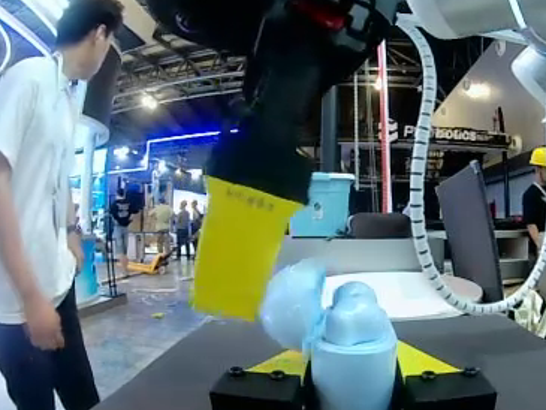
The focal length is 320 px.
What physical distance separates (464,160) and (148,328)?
5693 millimetres

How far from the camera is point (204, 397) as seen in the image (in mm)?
346

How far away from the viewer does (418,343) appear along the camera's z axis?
47.6 cm

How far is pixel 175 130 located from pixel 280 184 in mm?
7784

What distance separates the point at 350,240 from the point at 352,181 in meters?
0.30

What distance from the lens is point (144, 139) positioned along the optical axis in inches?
289.95

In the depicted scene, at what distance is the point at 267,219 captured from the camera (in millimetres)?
84

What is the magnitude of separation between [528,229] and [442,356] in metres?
2.35

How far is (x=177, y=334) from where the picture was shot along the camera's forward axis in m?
2.35

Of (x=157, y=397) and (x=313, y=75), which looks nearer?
(x=313, y=75)

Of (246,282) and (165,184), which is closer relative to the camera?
(246,282)

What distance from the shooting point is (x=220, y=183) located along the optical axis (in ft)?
0.27

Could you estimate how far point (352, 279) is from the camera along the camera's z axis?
47.59 inches

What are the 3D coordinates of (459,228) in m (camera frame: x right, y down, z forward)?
(0.746, 0.089, 1.105)

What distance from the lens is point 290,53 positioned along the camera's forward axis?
93 millimetres

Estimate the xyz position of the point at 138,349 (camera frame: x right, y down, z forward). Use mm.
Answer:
(-1062, 1016, 2024)

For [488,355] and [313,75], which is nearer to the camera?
[313,75]

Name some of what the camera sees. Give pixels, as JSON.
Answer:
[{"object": "case", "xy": [349, 364]}]
